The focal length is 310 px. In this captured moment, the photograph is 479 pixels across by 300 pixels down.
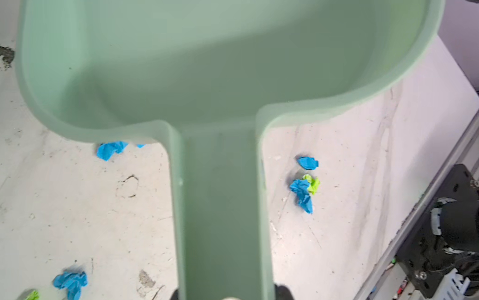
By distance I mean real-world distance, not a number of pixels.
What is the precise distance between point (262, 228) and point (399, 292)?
0.437 meters

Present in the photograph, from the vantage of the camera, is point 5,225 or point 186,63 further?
point 5,225

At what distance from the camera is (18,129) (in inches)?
11.17

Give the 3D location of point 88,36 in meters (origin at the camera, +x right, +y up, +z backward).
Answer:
(-0.068, 0.048, -0.136)

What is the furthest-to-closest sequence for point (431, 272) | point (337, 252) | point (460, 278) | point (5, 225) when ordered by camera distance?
point (460, 278) > point (431, 272) > point (337, 252) > point (5, 225)

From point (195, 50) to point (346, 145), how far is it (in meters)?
0.340

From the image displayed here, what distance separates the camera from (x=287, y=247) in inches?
14.57

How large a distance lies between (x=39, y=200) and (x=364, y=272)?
37.4 centimetres

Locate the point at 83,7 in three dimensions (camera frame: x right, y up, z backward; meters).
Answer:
(-0.071, 0.061, -0.137)

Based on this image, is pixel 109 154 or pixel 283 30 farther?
pixel 109 154

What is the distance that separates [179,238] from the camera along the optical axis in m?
0.078

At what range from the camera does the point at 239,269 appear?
0.077 metres

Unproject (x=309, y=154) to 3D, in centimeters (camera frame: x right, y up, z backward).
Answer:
(9.0, -0.4, -40.3)

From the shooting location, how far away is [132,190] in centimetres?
31.4

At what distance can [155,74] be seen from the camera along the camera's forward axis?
13.4 centimetres

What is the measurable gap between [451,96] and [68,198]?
587 millimetres

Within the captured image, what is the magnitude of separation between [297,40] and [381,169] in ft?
1.208

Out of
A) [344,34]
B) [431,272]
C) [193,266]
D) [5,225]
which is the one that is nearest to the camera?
[193,266]

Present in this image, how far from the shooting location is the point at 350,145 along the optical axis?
0.431 meters

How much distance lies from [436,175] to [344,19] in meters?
0.454

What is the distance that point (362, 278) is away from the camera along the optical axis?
0.403 metres

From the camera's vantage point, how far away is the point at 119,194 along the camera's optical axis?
0.309 meters
